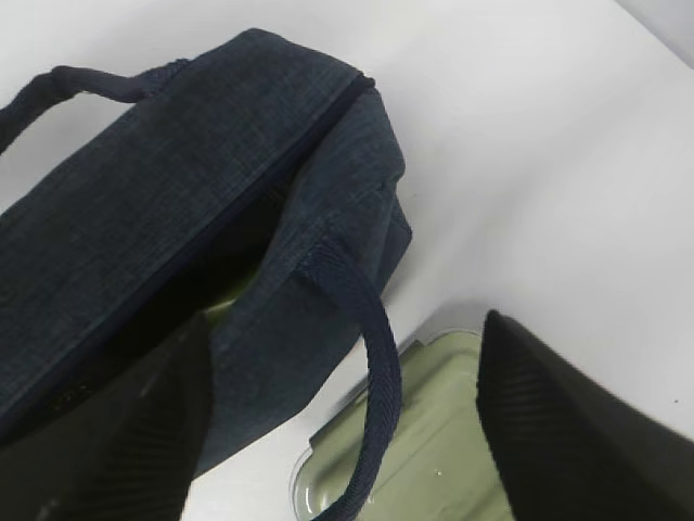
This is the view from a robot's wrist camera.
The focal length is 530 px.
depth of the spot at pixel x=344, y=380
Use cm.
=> 33.6 cm.
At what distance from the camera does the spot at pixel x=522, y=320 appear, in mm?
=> That's 353 mm.
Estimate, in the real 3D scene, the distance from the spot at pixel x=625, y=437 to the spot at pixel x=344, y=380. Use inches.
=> About 10.7 in.
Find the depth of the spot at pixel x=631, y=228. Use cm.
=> 36.3 cm, roughly.
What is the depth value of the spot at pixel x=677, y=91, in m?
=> 0.383 m.
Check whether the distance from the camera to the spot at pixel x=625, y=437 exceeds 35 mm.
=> yep
